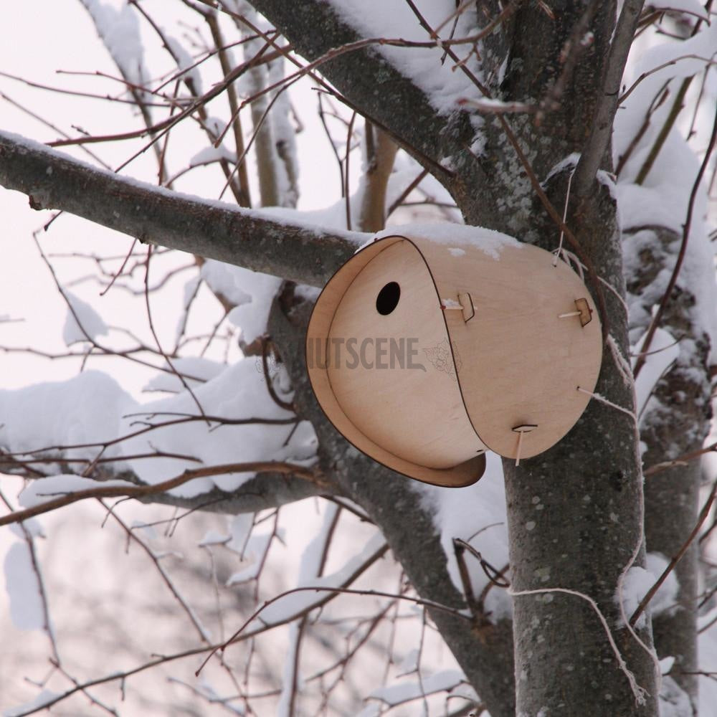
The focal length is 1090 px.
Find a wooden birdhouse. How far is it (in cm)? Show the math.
Position in the image: (452, 353)
Opposite edges: (306, 359), (601, 346)
Apparent span = sqrt((601 - 306)**2 + (359 - 346)**2) = 295 px
Physical span ~ 24.4 cm
Distance from the camera = focal length * physical span / apparent span = 1090 * 24.4 / 295 = 90.2 cm
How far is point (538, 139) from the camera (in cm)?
94.4
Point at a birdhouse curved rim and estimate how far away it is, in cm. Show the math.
Position in the image: (328, 397)
Opposite edges: (340, 266), (422, 481)
Apparent span = sqrt((422 - 340)**2 + (481 - 266)**2) = 230 px
Physical span ~ 20.7 cm
Distance from the camera = focal length * physical span / apparent span = 1090 * 20.7 / 230 = 98.1 cm
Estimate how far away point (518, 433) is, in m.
0.879
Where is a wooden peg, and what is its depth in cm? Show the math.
Position in the image: (520, 437)
Opposite edges: (515, 464), (526, 423)
Apparent span = sqrt((526 - 515)**2 + (464 - 423)**2) = 42 px
Physical span ~ 3.5 cm
Distance from the camera = focal length * physical span / apparent span = 1090 * 3.5 / 42 = 90.8 cm
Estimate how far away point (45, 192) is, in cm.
98.1
